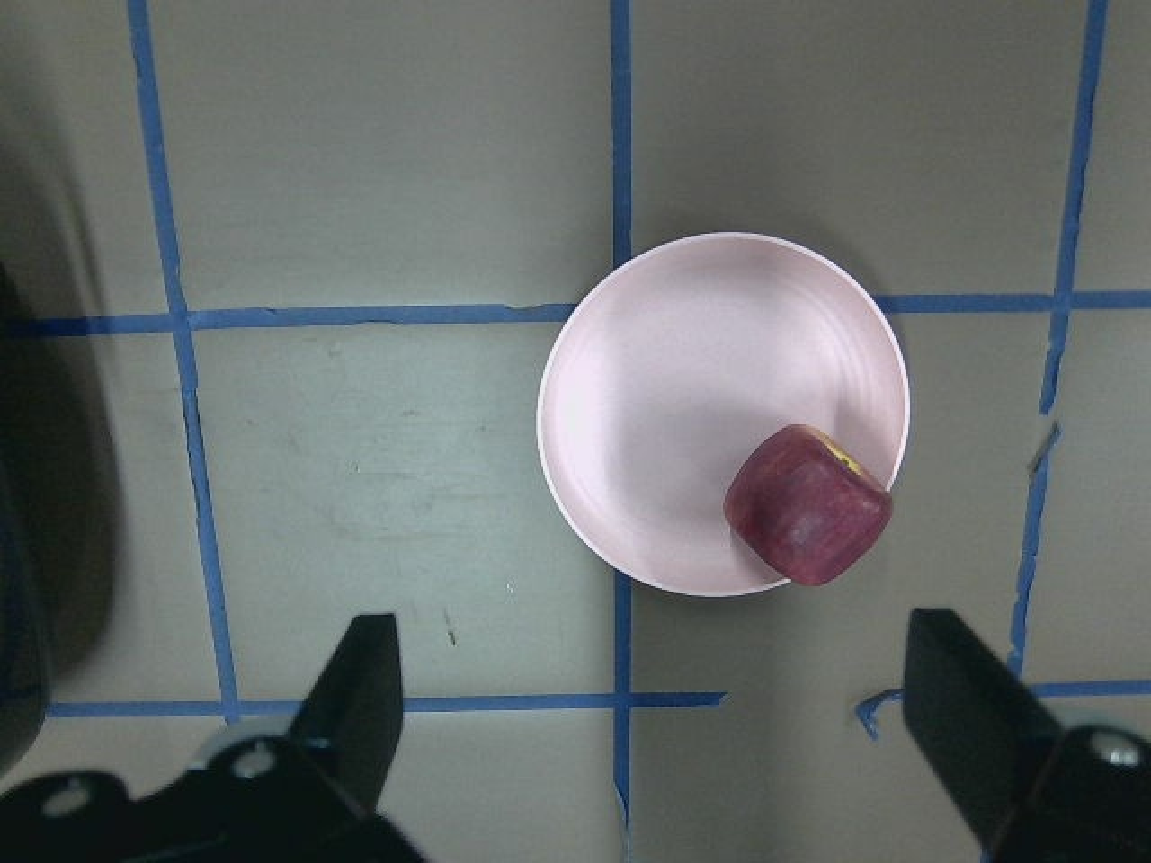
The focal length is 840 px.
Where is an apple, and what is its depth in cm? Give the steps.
Location: (804, 504)
Edges: (753, 453), (858, 559)
Span in the image = sqrt((858 - 753)**2 + (559 - 453)**2) = 149 px
Actual span ~ 7.3 cm
Distance from the camera = focal length * actual span / span in the image = 840 * 7.3 / 149 = 41.2 cm
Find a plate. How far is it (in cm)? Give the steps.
Location: (716, 340)
Edges: (579, 536), (857, 283)
Span in the image = sqrt((857 - 579)**2 + (536 - 283)**2) = 376 px
Actual span ~ 19.5 cm
Distance from the camera = focal length * actual span / span in the image = 840 * 19.5 / 376 = 43.6 cm
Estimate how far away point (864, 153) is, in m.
0.437
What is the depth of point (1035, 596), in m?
0.502
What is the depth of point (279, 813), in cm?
8.9
